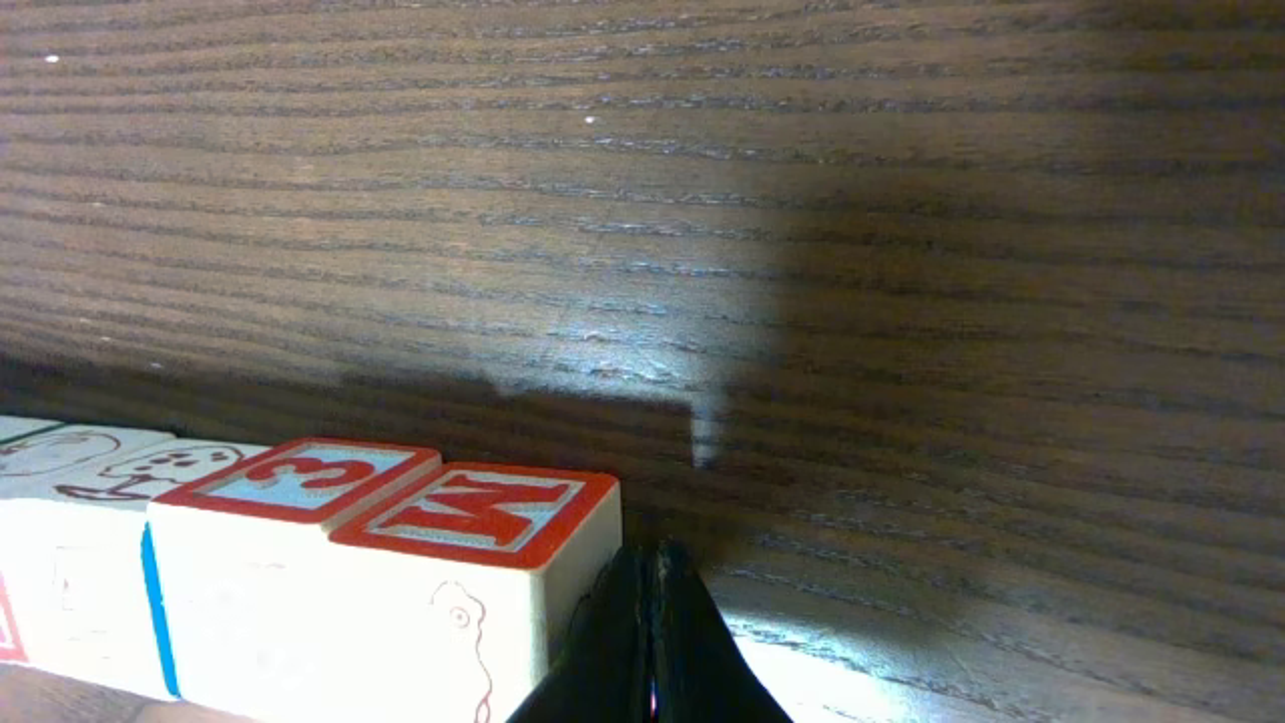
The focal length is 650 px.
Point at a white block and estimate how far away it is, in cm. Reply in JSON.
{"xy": [73, 513], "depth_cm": 8.9}
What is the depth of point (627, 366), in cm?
9.4
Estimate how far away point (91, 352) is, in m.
0.128
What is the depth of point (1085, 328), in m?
0.076
